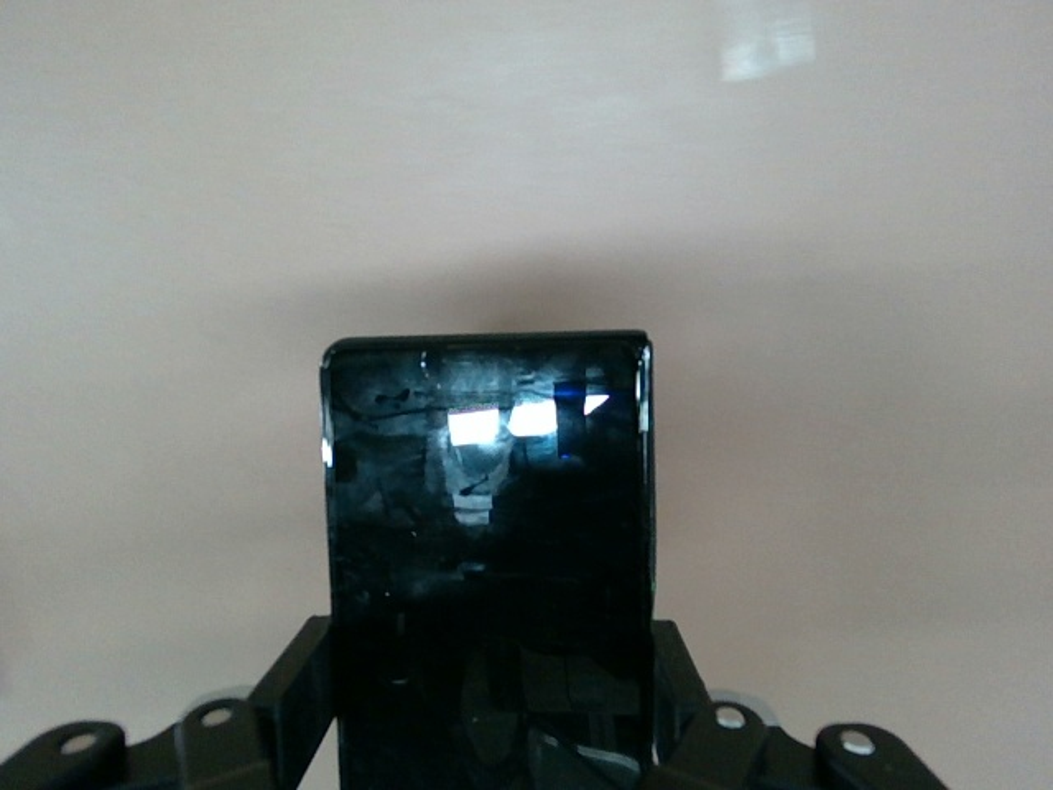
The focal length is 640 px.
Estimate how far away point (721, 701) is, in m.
0.114
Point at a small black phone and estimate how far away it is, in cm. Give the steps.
Position in the image: (487, 456)
Opposite edges: (330, 567), (653, 559)
Size in the image = sqrt((653 - 330)^2 + (567 - 559)^2) = 323 px
Physical size: about 6.8 cm
Distance = focal length * physical size / size in the image = 640 * 6.8 / 323 = 13.5 cm
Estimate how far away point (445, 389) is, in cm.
13.0
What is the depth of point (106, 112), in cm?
23.3
